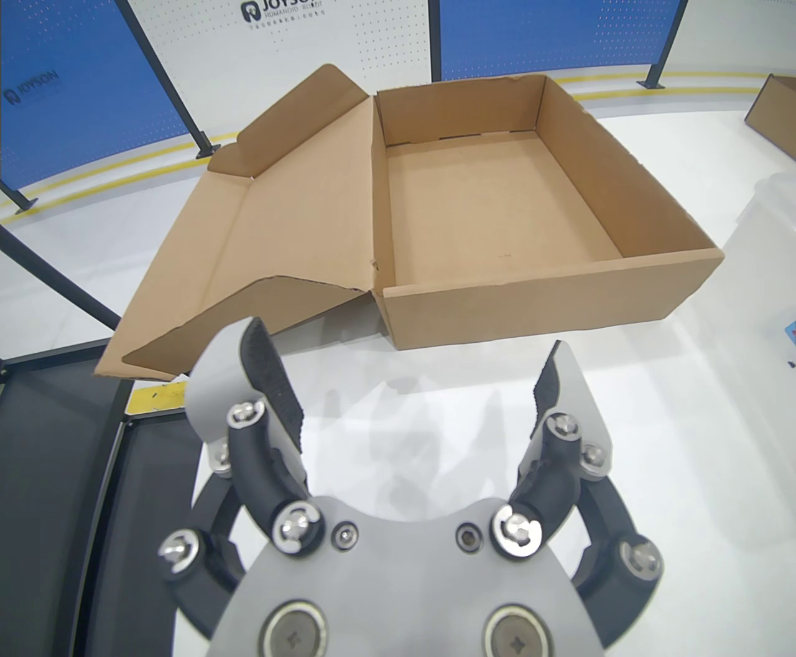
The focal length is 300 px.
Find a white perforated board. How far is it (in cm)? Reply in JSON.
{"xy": [231, 58], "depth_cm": 130.1}
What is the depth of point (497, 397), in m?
0.20
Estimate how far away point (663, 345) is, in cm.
20.8
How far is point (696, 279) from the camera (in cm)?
17.6
